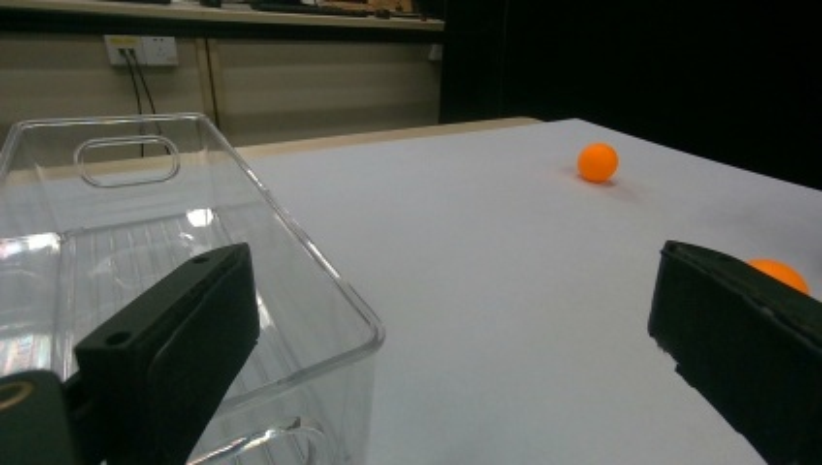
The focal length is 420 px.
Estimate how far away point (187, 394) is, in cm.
6.3
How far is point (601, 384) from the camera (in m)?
0.20
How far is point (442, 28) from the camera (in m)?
1.52
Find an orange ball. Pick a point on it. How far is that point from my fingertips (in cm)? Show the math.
Where the fingertips would meet: pixel (447, 260), depth ≈ 11.4 cm
Orange ball: pixel (598, 159), depth ≈ 43.0 cm
Forward = object depth − fingertip depth = 43.0 − 11.4 = 31.6 cm
Right of the fingertips ≈ 18.2 cm
Down from the fingertips ≈ -8.2 cm
Straight-line distance = √(forward² + right² + down²) = √(31.6² + 18.2² + (-8.2)²) = 37.4 cm
